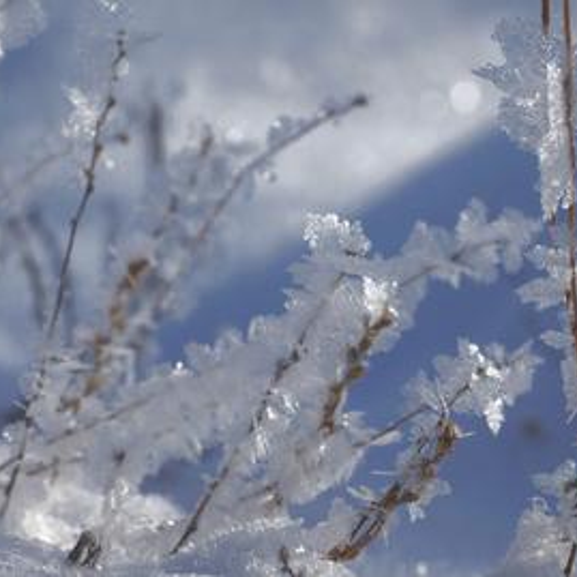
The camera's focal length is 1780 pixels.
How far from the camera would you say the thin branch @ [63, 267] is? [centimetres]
42.5 cm
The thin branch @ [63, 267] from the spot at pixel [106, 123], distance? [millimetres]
38 mm
